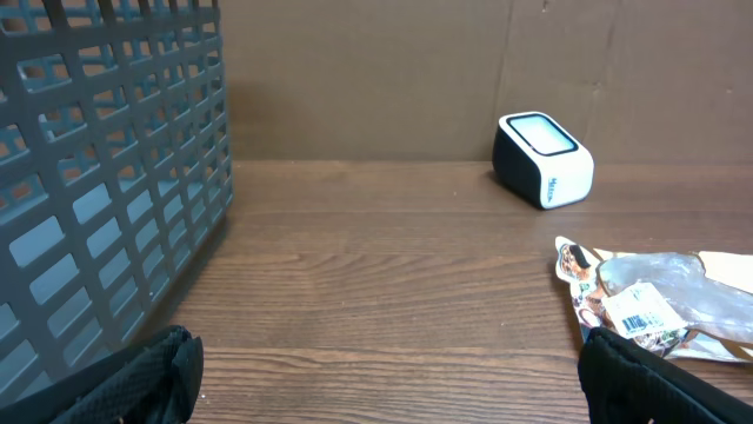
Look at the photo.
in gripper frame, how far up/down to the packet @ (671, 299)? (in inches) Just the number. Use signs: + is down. 4.6
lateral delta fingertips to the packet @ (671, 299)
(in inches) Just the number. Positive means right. 9.0
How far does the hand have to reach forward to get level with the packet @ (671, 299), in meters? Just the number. 0.164
